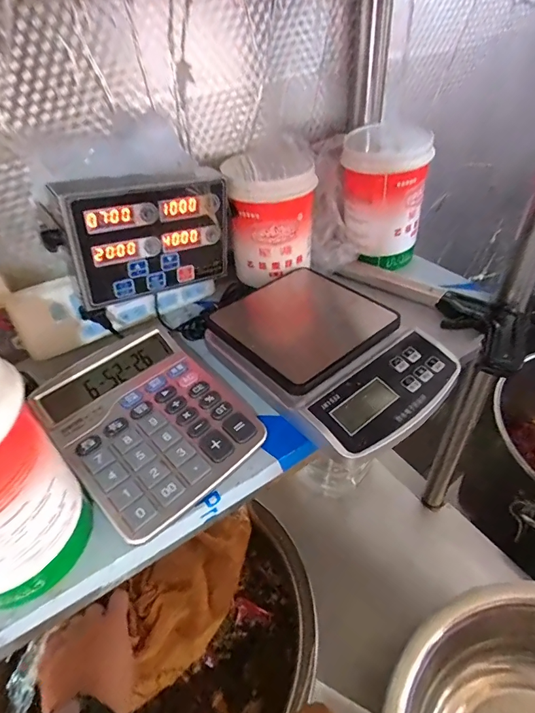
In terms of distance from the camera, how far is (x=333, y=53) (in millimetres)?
483

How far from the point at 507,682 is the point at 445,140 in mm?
940

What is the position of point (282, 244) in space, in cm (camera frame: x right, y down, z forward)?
(1.8, -13.0, 46.0)

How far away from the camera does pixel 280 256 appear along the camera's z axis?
46.6 cm

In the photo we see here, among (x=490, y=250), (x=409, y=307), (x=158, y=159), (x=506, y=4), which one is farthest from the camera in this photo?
(x=490, y=250)

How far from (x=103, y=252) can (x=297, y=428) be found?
0.241 m

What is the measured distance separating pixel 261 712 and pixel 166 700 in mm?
139

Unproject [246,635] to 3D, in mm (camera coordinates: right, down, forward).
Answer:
(-33, 434, 619)

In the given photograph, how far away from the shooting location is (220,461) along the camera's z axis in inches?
12.90

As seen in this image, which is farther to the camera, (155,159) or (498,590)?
(498,590)

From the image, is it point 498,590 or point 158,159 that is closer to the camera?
point 158,159

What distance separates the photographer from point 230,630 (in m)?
0.616

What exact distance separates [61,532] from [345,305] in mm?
424

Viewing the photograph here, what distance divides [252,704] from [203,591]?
0.195 meters

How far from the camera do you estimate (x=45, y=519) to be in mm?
250

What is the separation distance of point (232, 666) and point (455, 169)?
101.0cm

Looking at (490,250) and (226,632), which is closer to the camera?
(226,632)

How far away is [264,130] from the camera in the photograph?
501 millimetres

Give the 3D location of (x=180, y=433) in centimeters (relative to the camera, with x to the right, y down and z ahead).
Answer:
(-7.5, 6.6, 34.4)

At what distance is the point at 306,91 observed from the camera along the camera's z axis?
488mm

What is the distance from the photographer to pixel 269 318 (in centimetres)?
59.6

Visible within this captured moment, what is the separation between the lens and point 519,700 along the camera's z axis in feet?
1.782

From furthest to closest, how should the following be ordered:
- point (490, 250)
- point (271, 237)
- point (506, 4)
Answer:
point (490, 250) > point (506, 4) > point (271, 237)
